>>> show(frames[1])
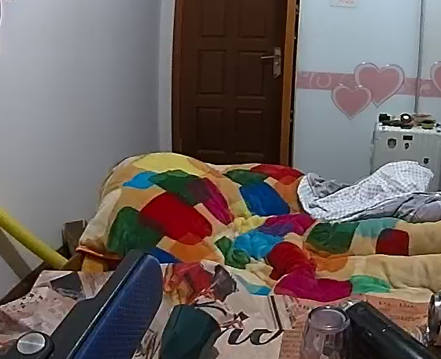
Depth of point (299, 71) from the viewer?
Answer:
2.31 m
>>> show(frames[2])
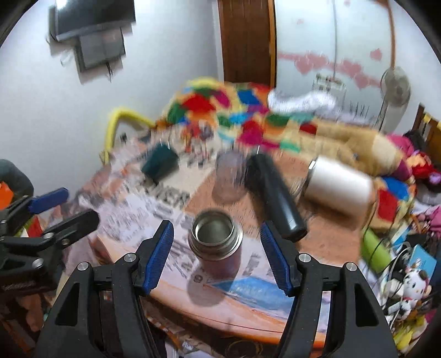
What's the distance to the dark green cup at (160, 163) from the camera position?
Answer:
0.38 m
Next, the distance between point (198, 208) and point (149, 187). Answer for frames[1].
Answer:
0.15 m
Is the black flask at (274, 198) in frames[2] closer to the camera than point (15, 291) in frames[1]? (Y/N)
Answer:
Y
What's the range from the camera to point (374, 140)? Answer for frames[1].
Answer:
2.03 m
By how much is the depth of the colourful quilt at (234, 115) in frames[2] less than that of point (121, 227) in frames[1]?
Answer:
0.19 m
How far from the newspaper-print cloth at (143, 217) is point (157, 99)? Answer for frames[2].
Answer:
1.61 m
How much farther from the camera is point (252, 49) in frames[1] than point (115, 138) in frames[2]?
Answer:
1.67 m
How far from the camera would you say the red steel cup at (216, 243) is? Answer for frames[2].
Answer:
0.16 m
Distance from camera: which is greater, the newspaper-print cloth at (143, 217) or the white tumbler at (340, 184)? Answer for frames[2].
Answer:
the newspaper-print cloth
